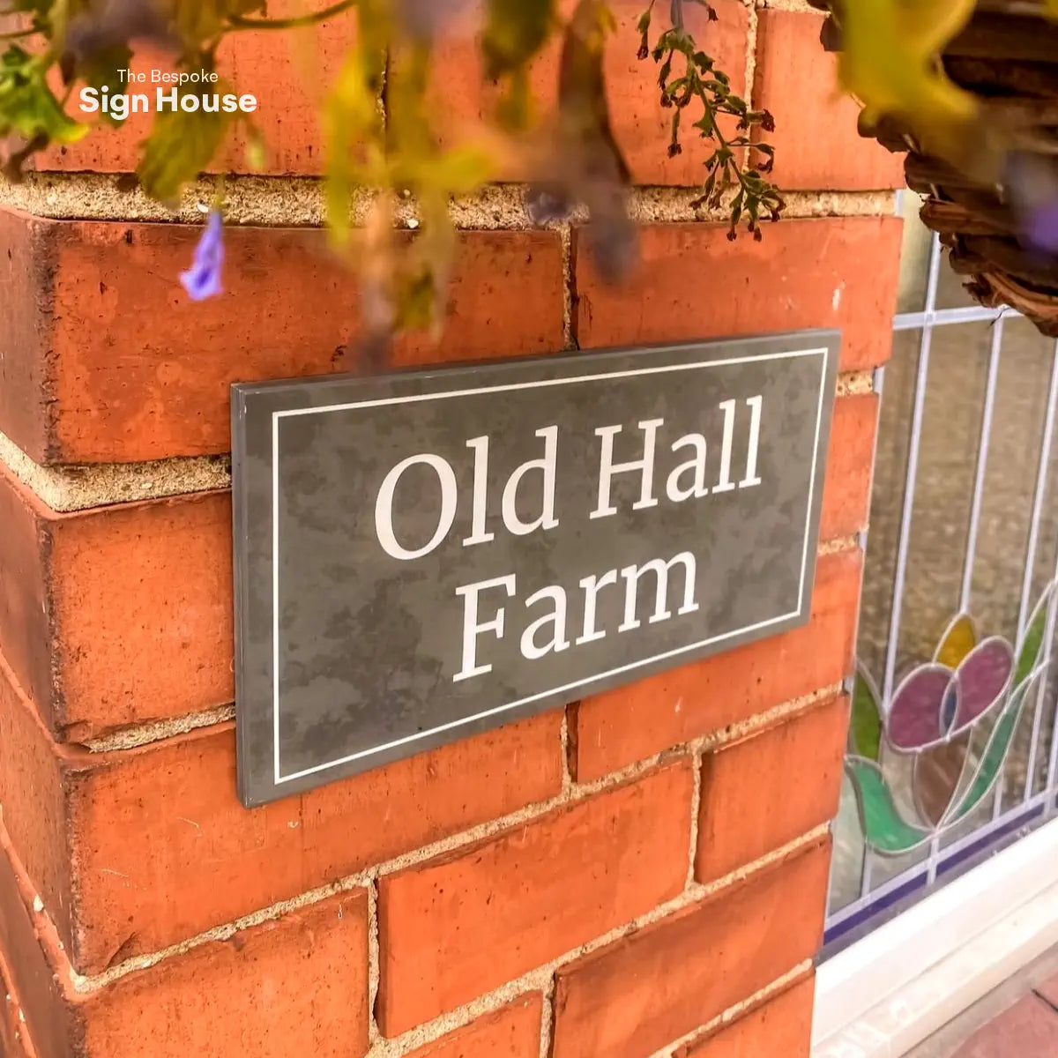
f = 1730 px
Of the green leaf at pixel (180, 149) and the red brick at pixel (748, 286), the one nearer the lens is the green leaf.
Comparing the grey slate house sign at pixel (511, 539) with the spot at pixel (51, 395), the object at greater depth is the grey slate house sign at pixel (511, 539).
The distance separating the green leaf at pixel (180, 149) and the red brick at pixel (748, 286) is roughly 36.7 centimetres.
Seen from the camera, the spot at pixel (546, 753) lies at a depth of 72.5 centimetres.
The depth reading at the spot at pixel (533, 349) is 66.6 centimetres.
